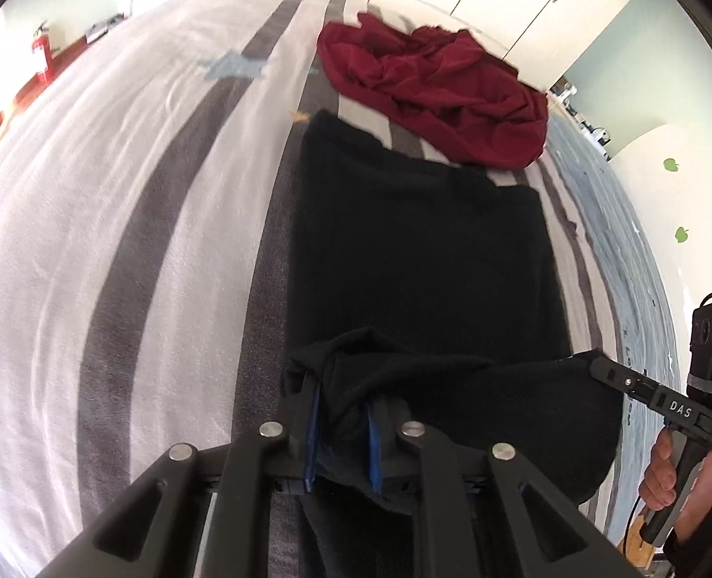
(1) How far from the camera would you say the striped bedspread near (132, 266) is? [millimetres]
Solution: 164 millimetres.
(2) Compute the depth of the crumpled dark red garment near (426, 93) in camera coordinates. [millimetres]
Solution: 345 millimetres.
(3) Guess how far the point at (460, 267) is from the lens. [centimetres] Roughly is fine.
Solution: 21 centimetres.
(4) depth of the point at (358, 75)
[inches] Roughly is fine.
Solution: 13 inches.
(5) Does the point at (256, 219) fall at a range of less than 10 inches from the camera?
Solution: Yes.
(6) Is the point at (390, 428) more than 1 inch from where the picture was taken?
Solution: Yes.
